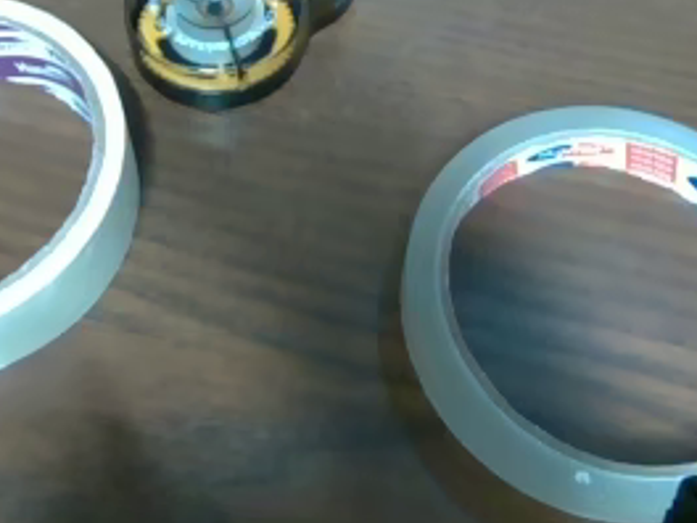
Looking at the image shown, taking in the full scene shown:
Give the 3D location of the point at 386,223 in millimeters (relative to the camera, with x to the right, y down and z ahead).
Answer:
(8, -9, 205)

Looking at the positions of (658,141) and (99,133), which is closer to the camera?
(99,133)

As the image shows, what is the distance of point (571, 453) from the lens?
0.578ft

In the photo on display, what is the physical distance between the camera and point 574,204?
21.1 centimetres

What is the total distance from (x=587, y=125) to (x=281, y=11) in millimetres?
81

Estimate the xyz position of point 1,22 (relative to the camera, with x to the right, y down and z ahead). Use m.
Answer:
(-0.083, -0.057, 0.195)

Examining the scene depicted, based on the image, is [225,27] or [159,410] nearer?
[159,410]

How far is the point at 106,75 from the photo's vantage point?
0.19m

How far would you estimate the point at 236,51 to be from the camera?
0.21 m

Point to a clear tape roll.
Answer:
[627, 313]

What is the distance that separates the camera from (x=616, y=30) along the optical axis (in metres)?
0.24

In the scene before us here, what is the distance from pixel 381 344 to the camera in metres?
0.19

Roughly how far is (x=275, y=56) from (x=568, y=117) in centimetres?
7.3

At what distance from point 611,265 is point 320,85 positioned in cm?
8.3

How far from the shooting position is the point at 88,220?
175 millimetres

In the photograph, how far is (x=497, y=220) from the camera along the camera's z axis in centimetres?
20.8

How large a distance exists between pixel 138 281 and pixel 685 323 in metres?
0.12
